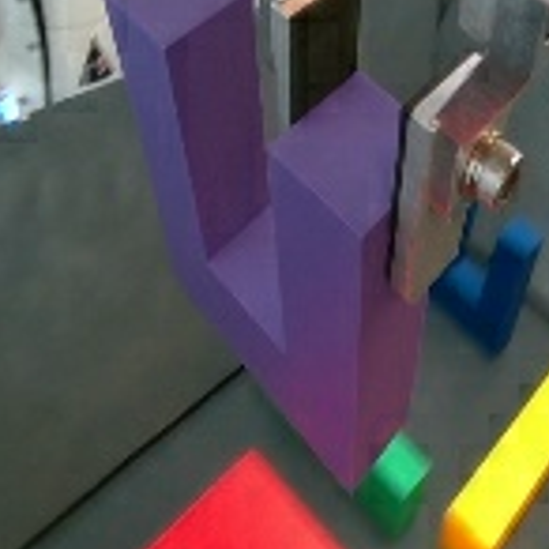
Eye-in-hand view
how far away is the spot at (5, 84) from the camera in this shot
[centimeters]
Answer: ~65.9 cm
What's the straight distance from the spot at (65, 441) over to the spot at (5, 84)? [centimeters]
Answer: ~35.2 cm
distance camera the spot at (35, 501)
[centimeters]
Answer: ~42.3 cm
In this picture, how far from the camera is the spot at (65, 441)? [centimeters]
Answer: ~43.9 cm
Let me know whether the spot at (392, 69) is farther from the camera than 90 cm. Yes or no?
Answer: no
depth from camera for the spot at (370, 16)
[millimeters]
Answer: ~657 mm
